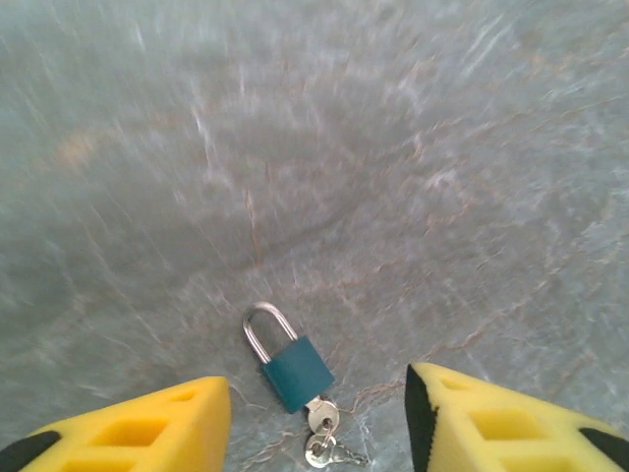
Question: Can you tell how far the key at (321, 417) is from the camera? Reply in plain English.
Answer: The camera sees the key at (321, 417) at a depth of 179 mm.

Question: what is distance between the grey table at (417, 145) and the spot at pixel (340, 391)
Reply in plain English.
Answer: Taking depth into account, the grey table at (417, 145) and the spot at pixel (340, 391) are 161 mm apart.

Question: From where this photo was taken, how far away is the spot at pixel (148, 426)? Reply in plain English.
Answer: The depth of the spot at pixel (148, 426) is 72 mm.

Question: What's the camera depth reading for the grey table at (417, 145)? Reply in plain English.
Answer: The grey table at (417, 145) is at a depth of 261 mm.

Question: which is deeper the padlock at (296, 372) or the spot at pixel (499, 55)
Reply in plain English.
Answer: Comparing the padlock at (296, 372) with the spot at pixel (499, 55), the object at greater depth is the spot at pixel (499, 55).

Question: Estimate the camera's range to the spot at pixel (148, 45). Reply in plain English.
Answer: The spot at pixel (148, 45) lies at roughly 222 mm from the camera.

